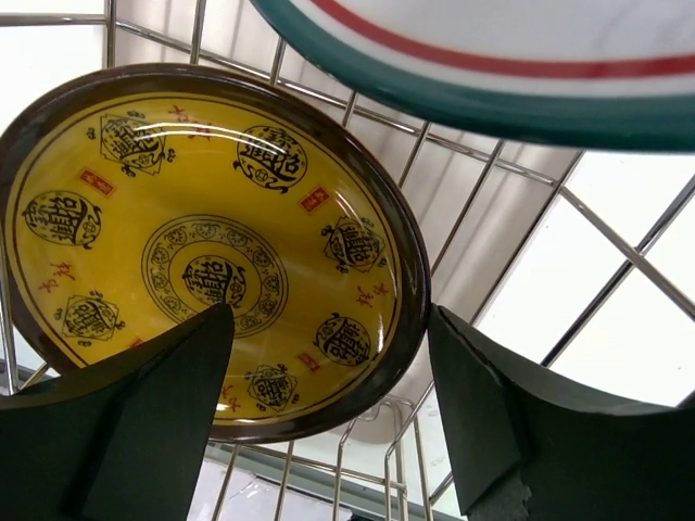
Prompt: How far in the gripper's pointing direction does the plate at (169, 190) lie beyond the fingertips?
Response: 0.9 inches more.

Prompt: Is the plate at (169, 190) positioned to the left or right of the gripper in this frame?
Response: I'm going with left.

